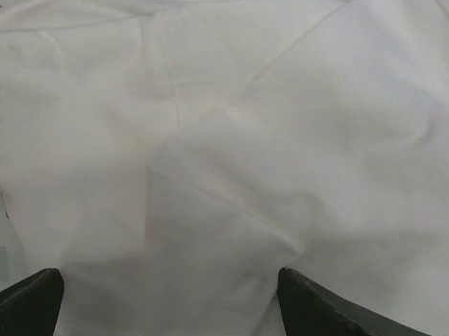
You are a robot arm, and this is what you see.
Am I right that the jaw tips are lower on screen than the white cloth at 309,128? Yes.
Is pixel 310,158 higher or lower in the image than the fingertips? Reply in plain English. Pixel 310,158 is higher in the image.
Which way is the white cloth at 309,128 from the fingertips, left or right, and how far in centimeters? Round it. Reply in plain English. The sideways correction needed to align the end effector with the white cloth at 309,128 is 6cm right.
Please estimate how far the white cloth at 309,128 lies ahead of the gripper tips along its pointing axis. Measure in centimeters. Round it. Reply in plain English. The forward distance from the fingertips along the tool axis to the white cloth at 309,128 is 4cm.
